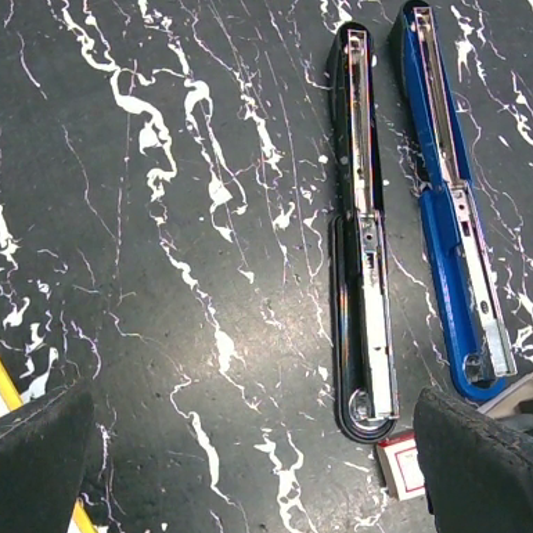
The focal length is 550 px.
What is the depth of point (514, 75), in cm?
42.1
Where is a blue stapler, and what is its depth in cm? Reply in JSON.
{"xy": [478, 344], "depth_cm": 36.0}
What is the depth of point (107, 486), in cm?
34.3
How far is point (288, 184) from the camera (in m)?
0.386
